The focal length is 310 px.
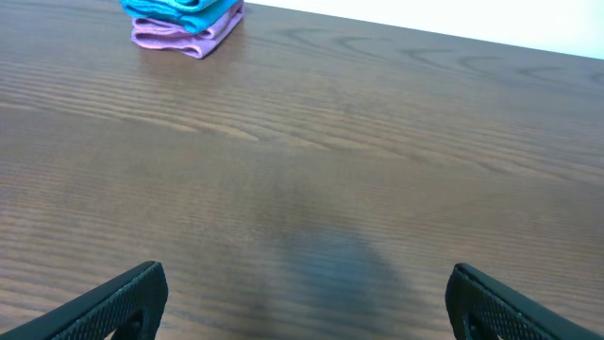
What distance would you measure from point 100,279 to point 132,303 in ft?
0.54

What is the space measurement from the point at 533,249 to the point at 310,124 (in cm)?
24.3

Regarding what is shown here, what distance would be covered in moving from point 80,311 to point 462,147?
37.3 cm

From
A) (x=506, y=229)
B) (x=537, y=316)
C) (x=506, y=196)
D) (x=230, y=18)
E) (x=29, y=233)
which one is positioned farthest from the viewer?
(x=230, y=18)

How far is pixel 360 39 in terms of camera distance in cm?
50.6

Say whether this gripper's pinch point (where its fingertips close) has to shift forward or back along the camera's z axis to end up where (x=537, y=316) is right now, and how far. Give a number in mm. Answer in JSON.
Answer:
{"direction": "back", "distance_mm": 33}

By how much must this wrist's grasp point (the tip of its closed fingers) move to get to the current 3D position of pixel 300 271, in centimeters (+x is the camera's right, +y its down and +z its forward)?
(-0.2, 4.2, 13.4)

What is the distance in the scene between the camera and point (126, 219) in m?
0.24

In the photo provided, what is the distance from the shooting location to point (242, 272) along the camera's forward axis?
223mm

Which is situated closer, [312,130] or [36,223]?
[36,223]

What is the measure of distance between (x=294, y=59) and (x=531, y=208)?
33.6 cm

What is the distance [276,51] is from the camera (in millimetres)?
442

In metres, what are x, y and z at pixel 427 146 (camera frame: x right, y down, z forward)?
(0.139, -0.027, 0.345)

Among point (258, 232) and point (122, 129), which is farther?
point (122, 129)

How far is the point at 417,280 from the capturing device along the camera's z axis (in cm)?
23.7

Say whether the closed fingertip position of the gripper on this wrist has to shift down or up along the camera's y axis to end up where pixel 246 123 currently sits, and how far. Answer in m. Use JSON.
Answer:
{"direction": "up", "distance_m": 0.085}

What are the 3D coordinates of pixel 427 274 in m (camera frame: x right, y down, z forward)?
(0.097, 0.082, 0.241)

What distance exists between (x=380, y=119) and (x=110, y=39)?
372 millimetres

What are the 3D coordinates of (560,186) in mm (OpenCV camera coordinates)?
(278, 18, 330)

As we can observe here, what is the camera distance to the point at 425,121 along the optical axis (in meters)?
0.38

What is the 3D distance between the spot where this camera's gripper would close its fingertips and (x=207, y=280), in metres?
0.14

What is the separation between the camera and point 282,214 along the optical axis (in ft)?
0.85

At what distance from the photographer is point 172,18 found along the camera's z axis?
372mm

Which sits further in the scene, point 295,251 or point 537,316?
point 295,251

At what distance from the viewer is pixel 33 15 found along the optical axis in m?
0.42

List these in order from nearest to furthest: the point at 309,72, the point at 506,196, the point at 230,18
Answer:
the point at 506,196 → the point at 309,72 → the point at 230,18

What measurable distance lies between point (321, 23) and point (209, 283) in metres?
0.47
